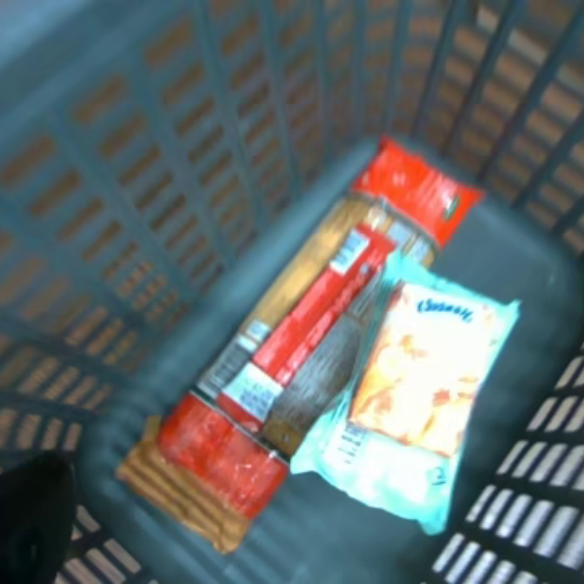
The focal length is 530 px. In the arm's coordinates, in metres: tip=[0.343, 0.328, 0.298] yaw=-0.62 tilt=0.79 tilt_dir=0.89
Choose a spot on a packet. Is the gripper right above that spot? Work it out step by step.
Packet: pixel (395, 476)
Going straight down, the gripper lands at: (318, 477)
Error right in the picture ≈ 0.037 m
Error up in the picture ≈ 0.000 m
Picture right, in the arm's axes = (cos(yaw), sin(yaw)) = (cos(-0.62), sin(-0.62)) = (0.814, -0.581)
Picture up, in the arm's axes = (-sin(yaw), cos(yaw)) = (0.581, 0.814)
Move = error right * picture right + error up * picture up = 0.037 * (0.814, -0.581) + 0.000 * (0.581, 0.814) = (0.030, -0.021) m
New position = tip + move = (0.343, 0.328) + (0.030, -0.021) = (0.373, 0.307) m
Length of the move = sqrt(0.030^2 + (-0.021)^2) = 0.037 m
Lined up (within 0.02 m)? 0.037 >= 0.02, so no
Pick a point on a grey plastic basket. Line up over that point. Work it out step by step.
Grey plastic basket: pixel (94, 153)
Going straight down, the gripper lands at: (318, 477)
Error right in the picture ≈ -0.097 m
Error up in the picture ≈ 0.124 m
Picture right, in the arm's axes = (cos(yaw), sin(yaw)) = (cos(-0.62), sin(-0.62)) = (0.814, -0.581)
Picture up, in the arm's axes = (-sin(yaw), cos(yaw)) = (0.581, 0.814)
Move = error right * picture right + error up * picture up = -0.097 * (0.814, -0.581) + 0.124 * (0.581, 0.814) = (-0.007, 0.157) m
New position = tip + move = (0.343, 0.328) + (-0.007, 0.157) = (0.336, 0.485) m
Length of the move = sqrt((-0.007)^2 + 0.157^2) = 0.157 m
Lined up already (within 0.02 m)? 0.157 >= 0.02, so no
